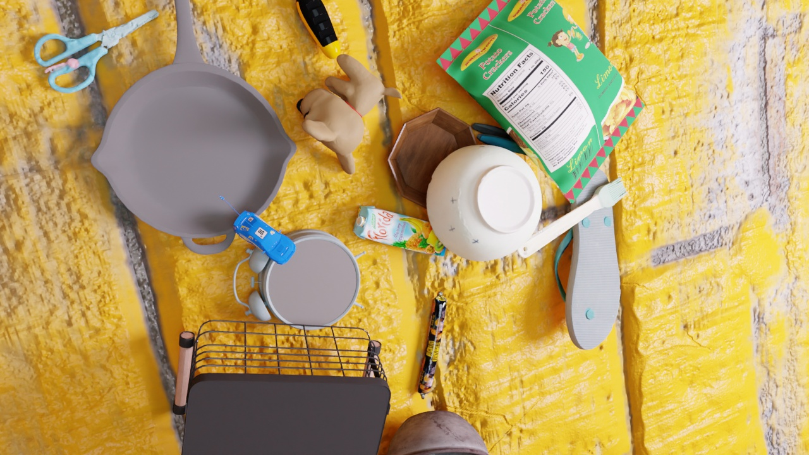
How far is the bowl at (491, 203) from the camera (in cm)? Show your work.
Edge pixels: (484, 145), (484, 261)
Physical size across the line of sight ≈ 14.7 cm
Size in pixels = 261 - 145 = 116 px
Focal length ≈ 580 px
Distance = focal length · physical size / size in pixels = 580 · 14.7 / 116 = 73.5 cm
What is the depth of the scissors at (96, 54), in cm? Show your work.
Edge pixels: (35, 44), (157, 15)
Physical size across the line of sight ≈ 13.3 cm
Size in pixels = √((157 - 35)² + (44 - 15)²) = 125 px
Distance = focal length · physical size / size in pixels = 580 · 13.3 / 125 = 61.7 cm
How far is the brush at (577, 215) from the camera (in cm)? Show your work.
Edge pixels: (521, 257), (623, 183)
Physical size across the line of sight ≈ 17.9 cm
Size in pixels = √((623 - 521)² + (257 - 183)²) = 126 px
Distance = focal length · physical size / size in pixels = 580 · 17.9 / 126 = 82.4 cm
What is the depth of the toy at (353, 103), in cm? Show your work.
Edge pixels: (398, 91), (341, 168)
Physical size across the line of sight ≈ 11.2 cm
Size in pixels = √((398 - 341)² + (168 - 91)²) = 96 px
Distance = focal length · physical size / size in pixels = 580 · 11.2 / 96 = 67.7 cm
